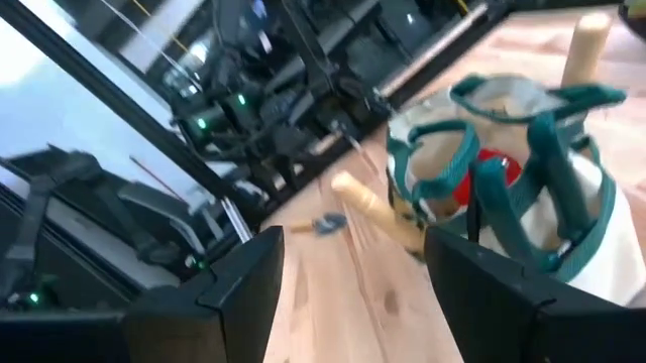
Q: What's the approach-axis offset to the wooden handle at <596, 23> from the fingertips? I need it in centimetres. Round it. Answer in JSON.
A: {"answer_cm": 11}
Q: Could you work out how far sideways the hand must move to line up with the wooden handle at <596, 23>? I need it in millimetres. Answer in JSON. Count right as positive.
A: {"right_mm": 141}
